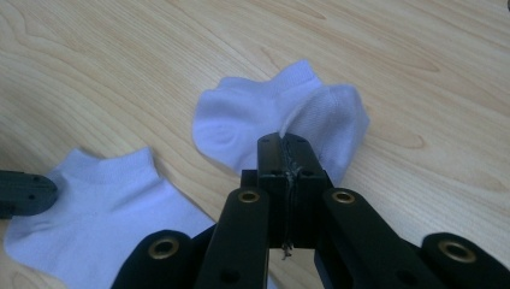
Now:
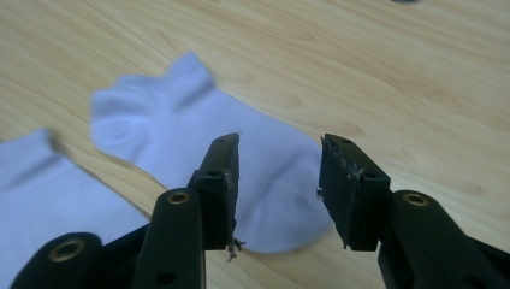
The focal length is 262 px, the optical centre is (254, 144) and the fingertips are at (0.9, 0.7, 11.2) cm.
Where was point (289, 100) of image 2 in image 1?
[412, 140]
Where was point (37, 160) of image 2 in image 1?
[141, 182]
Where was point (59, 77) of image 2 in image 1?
[159, 90]
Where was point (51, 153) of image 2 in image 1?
[154, 175]
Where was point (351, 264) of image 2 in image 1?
out of view
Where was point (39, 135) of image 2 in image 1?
[142, 154]
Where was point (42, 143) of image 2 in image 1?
[146, 164]
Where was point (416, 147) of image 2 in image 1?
out of view
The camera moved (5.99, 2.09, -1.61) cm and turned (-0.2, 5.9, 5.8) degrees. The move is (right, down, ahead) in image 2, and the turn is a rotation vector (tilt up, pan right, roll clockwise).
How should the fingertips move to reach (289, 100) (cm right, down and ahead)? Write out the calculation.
Match in image 1: (412, 140)
Lens distortion: small
Without the rotation = (412, 140) rotated by (0.2, -5.9, -5.8) degrees = (376, 126)
Parallax in x = 376 - 289 = 87 px
Pixels from centre = 376 - 254 = 122 px
Depth = (focal length × move right - pixels from centre × move ahead) / parallax = (262 × 5.99 - 122 × (-1.61)) / 87 = (1569.38 - (-196.42)) / 87 = 1765.8 / 87 = 20.3 cm
Right of the camera = (x - centre x) × depth / focal length = (289 - 254) × 20.3 / 262 = 2.7 cm
Down from the camera = (y - centre y) × depth / focal length = (100 - 144) × 20.3 / 262 = -3.4 cm
From the fingertips = (right, down, depth) - fingertips = (2.7, -3.4, 20.3) - (0.9, 0.7, 11.2) = (1.8, -4.1, 9.1) cm
Between the fingers? no
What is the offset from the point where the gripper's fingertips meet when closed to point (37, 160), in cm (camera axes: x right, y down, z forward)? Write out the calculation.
Match in image 1: (141, 182)
Lens distortion: small
Without the rotation = (141, 182) rotated by (0.2, -5.9, -5.8) degrees = (112, 196)
Parallax in x = 112 - 37 = 75 px
Pixels from centre = 112 - 254 = -142 px
Depth = (focal length × move right - pixels from centre × move ahead) / parallax = (262 × 5.99 - (-142) × (-1.61)) / 75 = (1569.38 - 228.62) / 75 = 1340.76 / 75 = 17.9 cm
Right of the camera ≈ -15.0 cm
Down from the camera ≈ 1.1 cm
From the fingertips = (right, down, depth) - fingertips = (-15.0, 1.1, 17.9) - (0.9, 0.7, 11.2) = (-15.9, 0.4, 6.7) cm
Between the fingers? no
